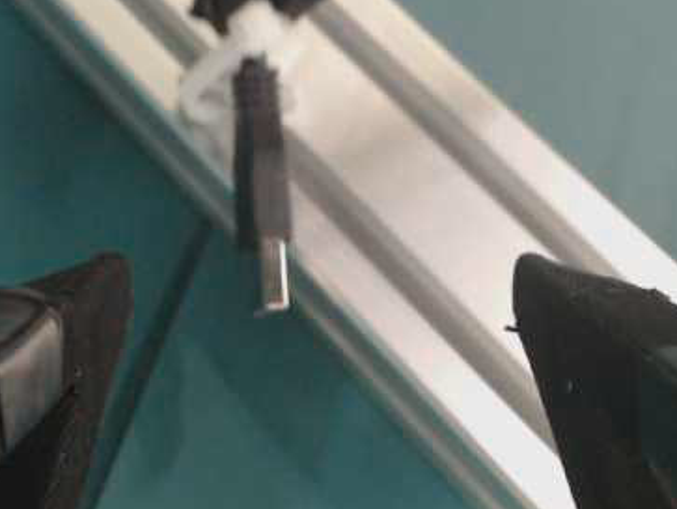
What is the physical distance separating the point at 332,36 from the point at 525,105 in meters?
0.054

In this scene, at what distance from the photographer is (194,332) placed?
0.253 m

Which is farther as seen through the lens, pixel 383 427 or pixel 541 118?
pixel 541 118

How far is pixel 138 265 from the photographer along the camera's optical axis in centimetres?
26.0

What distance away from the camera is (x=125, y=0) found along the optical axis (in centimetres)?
26.0

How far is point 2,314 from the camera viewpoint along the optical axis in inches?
4.76

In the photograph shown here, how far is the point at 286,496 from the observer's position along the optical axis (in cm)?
23.8

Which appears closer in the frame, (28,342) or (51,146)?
(28,342)

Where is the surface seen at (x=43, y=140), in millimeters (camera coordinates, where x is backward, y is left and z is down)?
(-273, 68, -26)

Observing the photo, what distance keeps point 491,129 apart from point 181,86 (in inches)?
2.48

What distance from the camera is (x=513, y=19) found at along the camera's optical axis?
0.292m

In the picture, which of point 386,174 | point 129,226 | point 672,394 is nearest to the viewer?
point 672,394

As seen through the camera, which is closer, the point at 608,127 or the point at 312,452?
the point at 312,452

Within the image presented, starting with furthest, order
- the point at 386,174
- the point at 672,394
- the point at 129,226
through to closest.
the point at 129,226 > the point at 386,174 > the point at 672,394

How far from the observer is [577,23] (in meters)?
0.292

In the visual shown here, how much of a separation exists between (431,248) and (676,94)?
8.9 cm

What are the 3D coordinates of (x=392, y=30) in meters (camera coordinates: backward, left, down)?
(-0.252, -0.012, -0.048)

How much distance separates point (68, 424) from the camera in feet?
0.453

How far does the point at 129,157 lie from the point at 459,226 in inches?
3.25

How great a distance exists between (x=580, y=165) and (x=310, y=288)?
0.077 metres

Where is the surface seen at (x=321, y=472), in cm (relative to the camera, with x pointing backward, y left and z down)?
(-24.0, 0.3, 4.4)

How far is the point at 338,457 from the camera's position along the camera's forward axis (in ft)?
0.793
